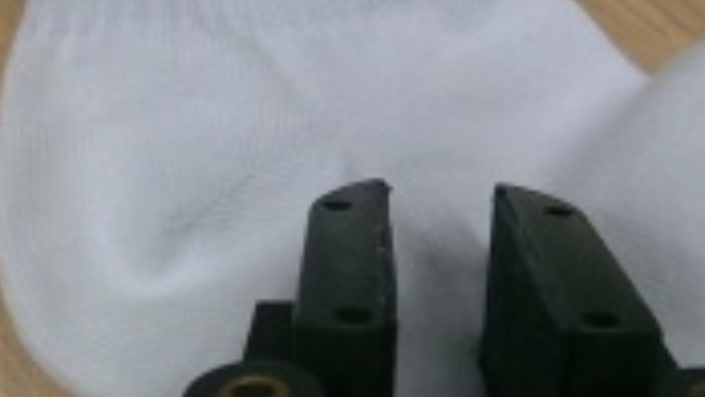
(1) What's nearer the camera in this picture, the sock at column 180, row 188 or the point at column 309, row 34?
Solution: the sock at column 180, row 188
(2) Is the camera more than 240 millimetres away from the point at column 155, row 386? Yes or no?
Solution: no
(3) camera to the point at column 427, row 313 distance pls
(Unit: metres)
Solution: roughly 0.100 metres
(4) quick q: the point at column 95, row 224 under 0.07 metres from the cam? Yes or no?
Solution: no
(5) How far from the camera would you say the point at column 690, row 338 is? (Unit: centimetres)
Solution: roughly 9.6 centimetres
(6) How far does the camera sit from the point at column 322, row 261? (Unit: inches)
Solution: roughly 3.3 inches
